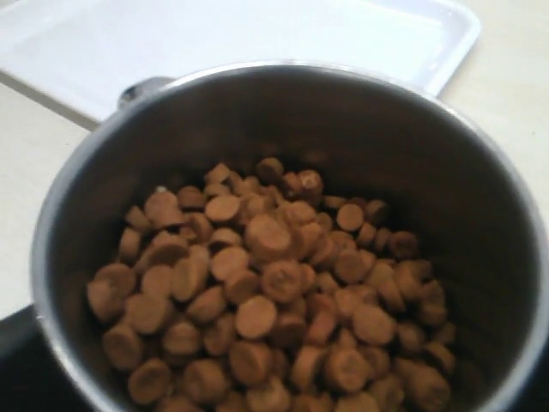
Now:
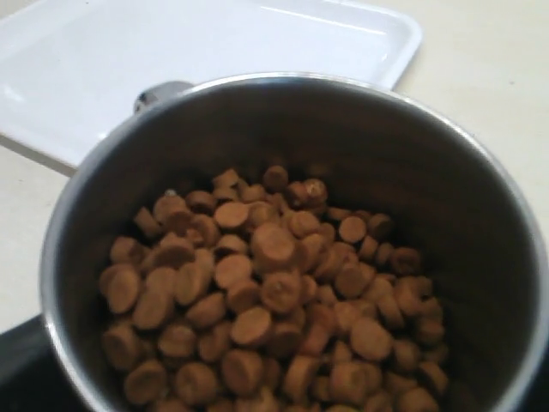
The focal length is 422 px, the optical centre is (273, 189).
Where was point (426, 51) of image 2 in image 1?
[483, 46]
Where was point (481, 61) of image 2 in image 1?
[540, 62]
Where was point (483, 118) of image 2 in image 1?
[540, 119]
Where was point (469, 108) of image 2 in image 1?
[526, 107]
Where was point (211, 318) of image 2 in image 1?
moved
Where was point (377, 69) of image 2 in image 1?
[431, 61]
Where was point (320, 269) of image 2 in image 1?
moved
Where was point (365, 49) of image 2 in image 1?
[420, 40]
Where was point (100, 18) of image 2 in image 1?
out of view
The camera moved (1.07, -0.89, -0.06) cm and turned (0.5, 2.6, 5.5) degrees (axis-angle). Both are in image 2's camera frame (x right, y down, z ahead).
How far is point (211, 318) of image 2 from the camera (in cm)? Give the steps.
Same point in image 1: it moved, so can't triangulate
Estimated depth ≈ 8.1 cm
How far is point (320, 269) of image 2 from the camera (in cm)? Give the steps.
Same point in image 1: it moved, so can't triangulate
Estimated depth ≈ 9.5 cm
